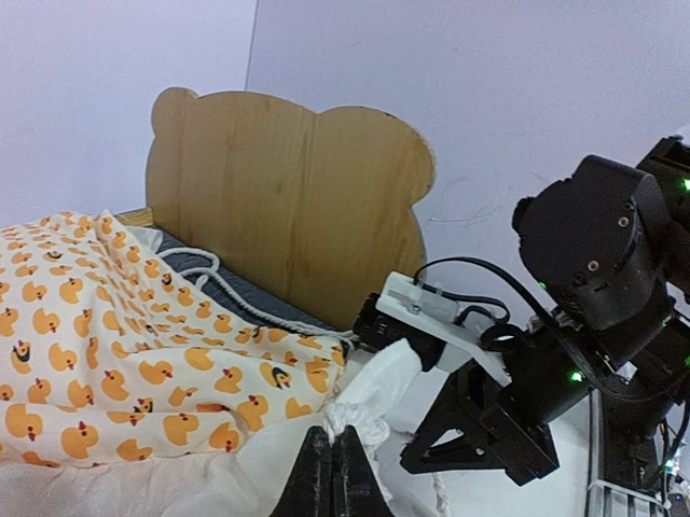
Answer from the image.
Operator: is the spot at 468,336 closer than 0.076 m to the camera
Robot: No.
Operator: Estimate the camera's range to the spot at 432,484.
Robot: About 25.3 cm.
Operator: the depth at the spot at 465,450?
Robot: About 21.0 cm.
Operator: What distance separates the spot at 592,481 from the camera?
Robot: About 24.1 cm.
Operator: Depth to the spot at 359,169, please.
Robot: About 26.3 cm.
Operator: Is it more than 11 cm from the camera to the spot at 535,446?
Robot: Yes.
